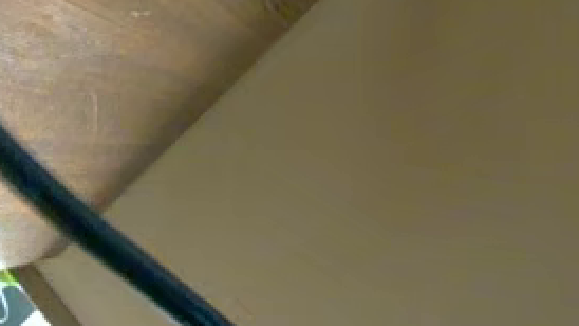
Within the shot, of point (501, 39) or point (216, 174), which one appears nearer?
point (501, 39)

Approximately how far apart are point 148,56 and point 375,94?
27.2 centimetres

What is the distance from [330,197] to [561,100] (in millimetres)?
276

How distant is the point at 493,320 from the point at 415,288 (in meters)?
0.091

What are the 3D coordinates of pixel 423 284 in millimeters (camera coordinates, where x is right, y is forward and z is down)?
(148, 744, 133)

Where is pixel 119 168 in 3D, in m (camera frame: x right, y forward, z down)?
(-0.175, 0.756, 0.005)

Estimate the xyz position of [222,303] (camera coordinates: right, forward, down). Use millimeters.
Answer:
(-72, 802, 158)

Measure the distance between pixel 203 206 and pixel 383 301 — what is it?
23.1 cm

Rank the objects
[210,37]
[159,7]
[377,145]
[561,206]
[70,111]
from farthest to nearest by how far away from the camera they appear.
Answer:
[377,145] → [561,206] → [210,37] → [70,111] → [159,7]

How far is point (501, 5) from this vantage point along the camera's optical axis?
731mm

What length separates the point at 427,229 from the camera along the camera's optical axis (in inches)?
29.36

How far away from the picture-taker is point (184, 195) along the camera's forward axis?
81.7 centimetres

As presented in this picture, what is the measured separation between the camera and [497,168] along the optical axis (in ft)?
2.389

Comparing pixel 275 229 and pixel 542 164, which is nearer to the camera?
pixel 542 164

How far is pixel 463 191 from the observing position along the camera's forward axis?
2.418 feet

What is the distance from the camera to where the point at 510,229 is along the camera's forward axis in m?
0.722

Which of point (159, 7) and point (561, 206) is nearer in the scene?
point (159, 7)

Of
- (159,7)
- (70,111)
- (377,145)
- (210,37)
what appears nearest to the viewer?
(159,7)

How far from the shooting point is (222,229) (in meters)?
0.805

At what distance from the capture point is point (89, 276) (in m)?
0.844

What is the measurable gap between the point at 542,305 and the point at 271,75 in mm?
394

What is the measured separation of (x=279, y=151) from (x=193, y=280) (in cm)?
17.7

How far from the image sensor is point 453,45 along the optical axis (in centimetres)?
74.4
